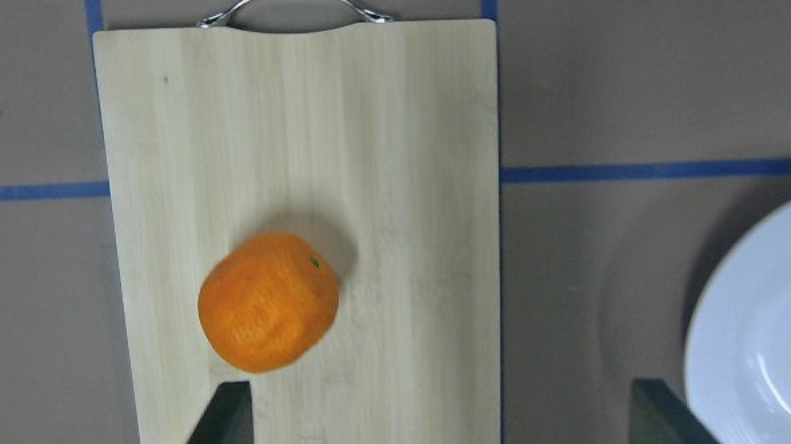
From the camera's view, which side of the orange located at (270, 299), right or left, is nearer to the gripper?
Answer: Right
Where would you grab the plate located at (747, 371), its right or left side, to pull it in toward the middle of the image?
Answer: Left
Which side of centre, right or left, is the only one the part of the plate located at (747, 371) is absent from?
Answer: Left
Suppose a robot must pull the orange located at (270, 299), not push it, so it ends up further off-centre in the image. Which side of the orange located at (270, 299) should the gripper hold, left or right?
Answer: Left
